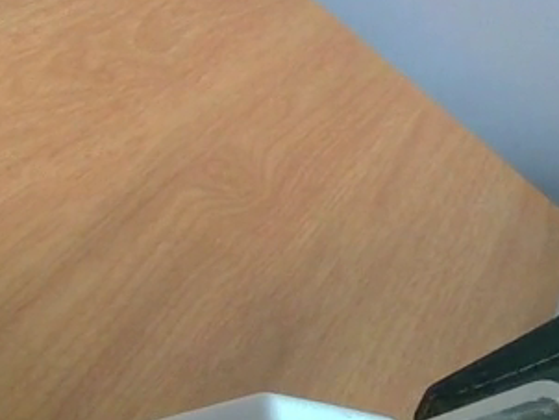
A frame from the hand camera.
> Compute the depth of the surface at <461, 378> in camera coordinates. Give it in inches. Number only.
5.7
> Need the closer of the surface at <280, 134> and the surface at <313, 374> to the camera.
surface at <313, 374>
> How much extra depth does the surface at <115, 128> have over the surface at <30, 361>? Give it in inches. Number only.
4.5
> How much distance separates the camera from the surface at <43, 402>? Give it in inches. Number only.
11.5
